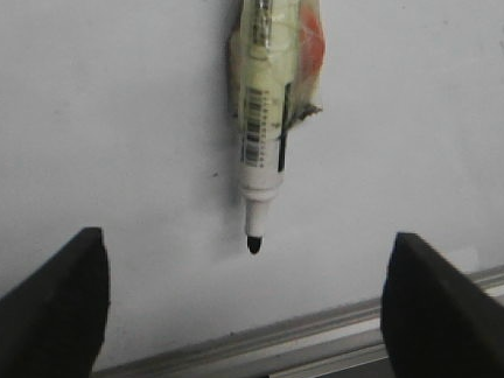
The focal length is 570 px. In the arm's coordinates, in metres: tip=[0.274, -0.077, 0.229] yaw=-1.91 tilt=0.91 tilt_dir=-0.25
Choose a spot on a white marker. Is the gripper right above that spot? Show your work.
White marker: pixel (270, 61)
Going straight down, the gripper lands at: (267, 357)
Error right in the picture ≈ 0.005 m
Error up in the picture ≈ 0.059 m
Picture right, in the arm's axes = (cos(yaw), sin(yaw)) = (cos(-1.91), sin(-1.91)) = (-0.333, -0.943)
Picture up, in the arm's axes = (-sin(yaw), cos(yaw)) = (0.943, -0.333)
Move = error right × picture right + error up × picture up = 0.005 × (-0.333, -0.943) + 0.059 × (0.943, -0.333) = (0.054, -0.024) m
Target = tip + move = (0.274, -0.077) + (0.054, -0.024) = (0.328, -0.101) m
Length of the move = √(0.054² + (-0.024)²) = 0.059 m
Lined up (within 0.02 m)? 0.059 ≥ 0.02, so no
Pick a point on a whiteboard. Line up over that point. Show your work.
Whiteboard: pixel (39, 84)
Going straight down, the gripper lands at: (267, 357)
Error right in the picture ≈ -0.064 m
Error up in the picture ≈ 0.062 m
Picture right, in the arm's axes = (cos(yaw), sin(yaw)) = (cos(-1.91), sin(-1.91)) = (-0.333, -0.943)
Picture up, in the arm's axes = (-sin(yaw), cos(yaw)) = (0.943, -0.333)
Move = error right × picture right + error up × picture up = -0.064 × (-0.333, -0.943) + 0.062 × (0.943, -0.333) = (0.080, 0.040) m
Target = tip + move = (0.274, -0.077) + (0.080, 0.040) = (0.354, -0.037) m
Length of the move = √(0.080² + 0.040²) = 0.089 m
Lined up to begin with (within 0.02 m)? 0.089 ≥ 0.02, so no
